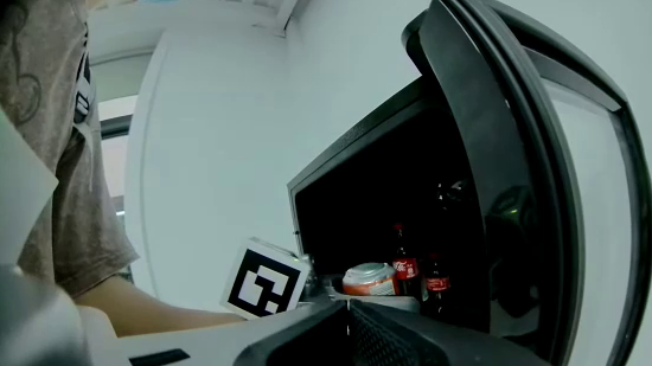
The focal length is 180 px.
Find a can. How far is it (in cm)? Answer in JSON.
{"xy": [368, 280], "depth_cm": 18.5}
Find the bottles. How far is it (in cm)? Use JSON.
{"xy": [406, 257], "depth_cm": 38.4}
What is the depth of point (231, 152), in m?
0.824
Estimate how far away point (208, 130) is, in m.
0.767
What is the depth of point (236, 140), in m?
0.843
